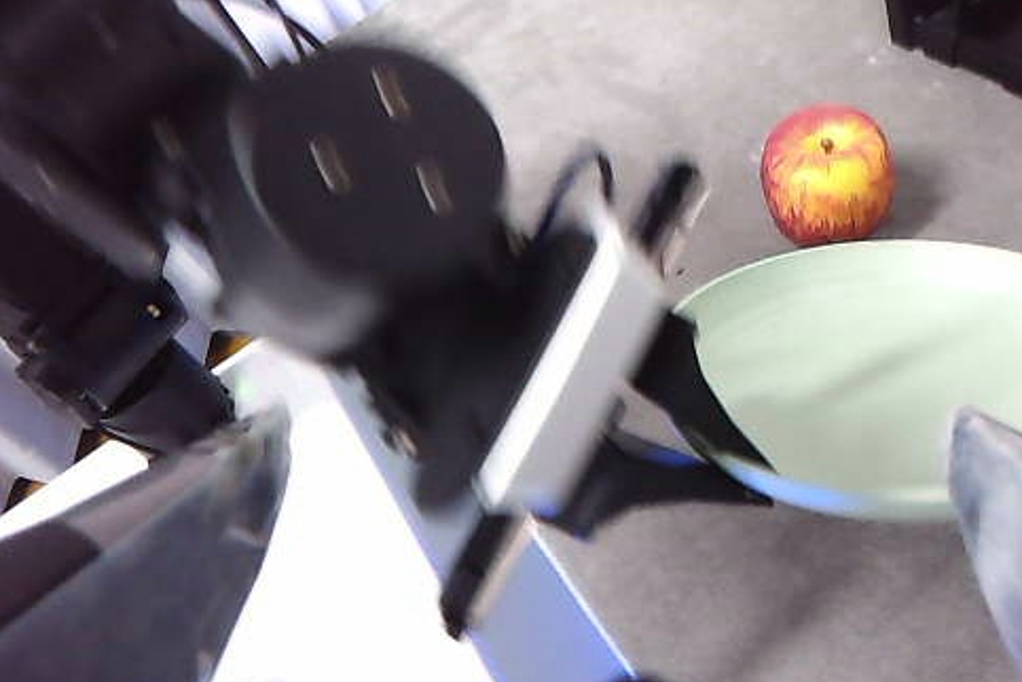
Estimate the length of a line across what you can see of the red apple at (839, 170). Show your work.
Real span ~ 7.0 cm
Edge pixels: (760, 181), (894, 164)
Apparent span = sqrt((894 - 760)**2 + (181 - 164)**2) = 135 px
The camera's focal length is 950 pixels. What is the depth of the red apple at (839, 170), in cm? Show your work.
Distance from the camera = focal length * real span / apparent span = 950 * 7.0 / 135 = 49.3 cm
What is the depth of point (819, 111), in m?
0.51
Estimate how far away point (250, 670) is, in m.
0.49
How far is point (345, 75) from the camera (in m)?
0.23
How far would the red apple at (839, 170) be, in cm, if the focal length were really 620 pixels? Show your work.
Distance from the camera = focal length * real span / apparent span = 620 * 7.0 / 135 = 32.1 cm
